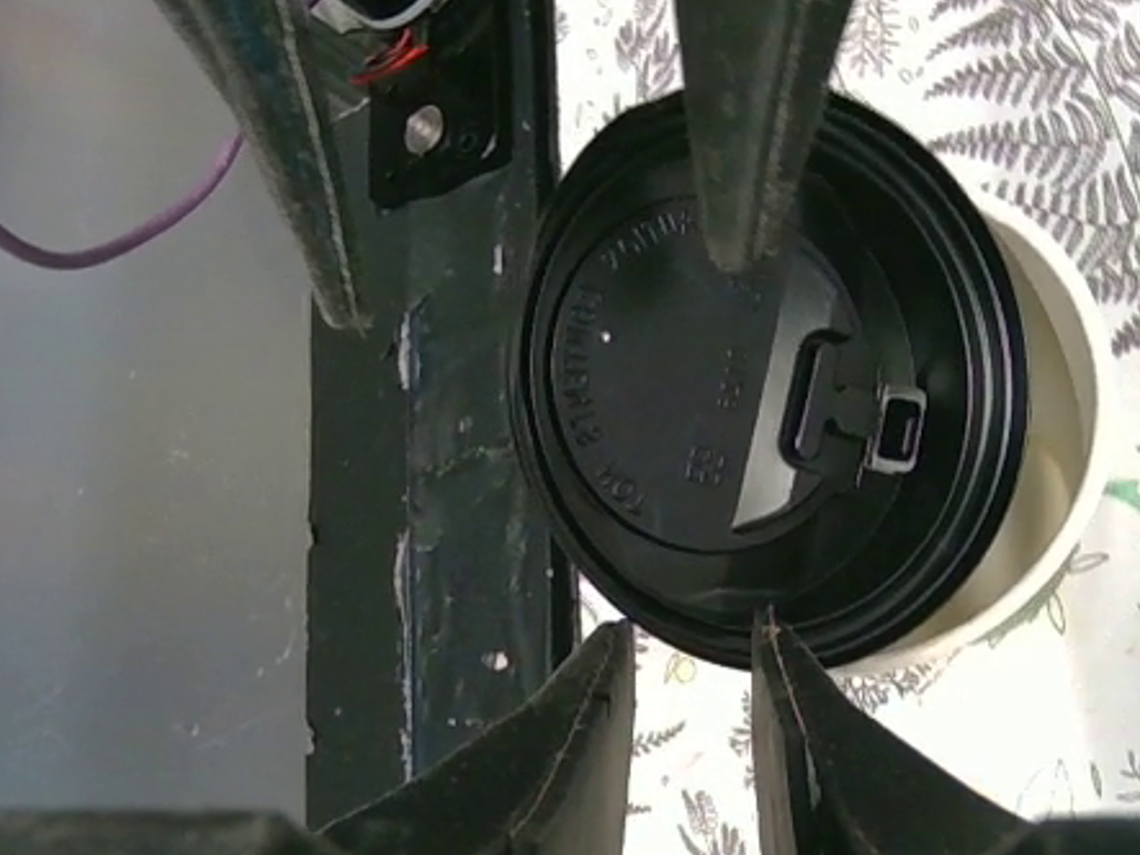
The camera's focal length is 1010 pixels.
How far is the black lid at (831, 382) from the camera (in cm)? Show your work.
Real size ≈ 7.8 cm
Edges: (518, 378), (1025, 386)
Size in the image = √((1025 - 518)² + (386 - 378)²) = 507 px
Depth = focal length · real size / size in the image = 1010 · 7.8 / 507 = 15.5 cm
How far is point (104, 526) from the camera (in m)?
0.487
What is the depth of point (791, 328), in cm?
16.4
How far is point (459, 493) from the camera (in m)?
0.371
